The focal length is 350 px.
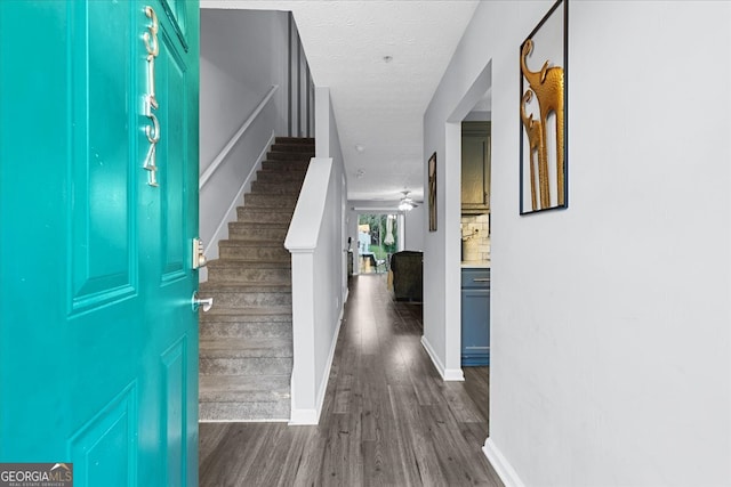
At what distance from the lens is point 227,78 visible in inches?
151

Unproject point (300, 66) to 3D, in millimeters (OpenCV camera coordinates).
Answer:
(-1209, -3317, 6523)

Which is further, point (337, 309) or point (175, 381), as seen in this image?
point (337, 309)

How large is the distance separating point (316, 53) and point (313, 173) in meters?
0.87

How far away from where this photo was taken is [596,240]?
3.39 ft

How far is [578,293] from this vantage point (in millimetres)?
1119

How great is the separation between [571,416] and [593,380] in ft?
0.63

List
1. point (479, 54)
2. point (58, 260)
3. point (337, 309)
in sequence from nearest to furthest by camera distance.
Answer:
1. point (58, 260)
2. point (479, 54)
3. point (337, 309)

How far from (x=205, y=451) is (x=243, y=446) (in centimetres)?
20

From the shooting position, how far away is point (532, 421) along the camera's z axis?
55.2 inches

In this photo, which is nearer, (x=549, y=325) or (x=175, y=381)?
(x=175, y=381)

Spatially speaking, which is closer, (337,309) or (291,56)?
(337,309)

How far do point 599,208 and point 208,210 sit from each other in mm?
3144

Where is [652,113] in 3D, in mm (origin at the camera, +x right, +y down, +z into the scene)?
(689, -312, 835)

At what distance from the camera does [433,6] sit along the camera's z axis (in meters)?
2.04

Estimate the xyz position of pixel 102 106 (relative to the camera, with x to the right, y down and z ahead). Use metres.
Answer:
(-0.50, -0.26, 0.66)

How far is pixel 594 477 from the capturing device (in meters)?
1.05

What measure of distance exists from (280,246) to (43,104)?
9.47ft

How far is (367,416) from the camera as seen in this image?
7.25ft

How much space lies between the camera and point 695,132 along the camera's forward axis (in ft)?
2.41

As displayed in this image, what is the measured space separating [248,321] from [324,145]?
162 cm

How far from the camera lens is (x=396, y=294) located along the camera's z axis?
21.6 feet

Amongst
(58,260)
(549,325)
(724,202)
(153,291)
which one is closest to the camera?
(58,260)
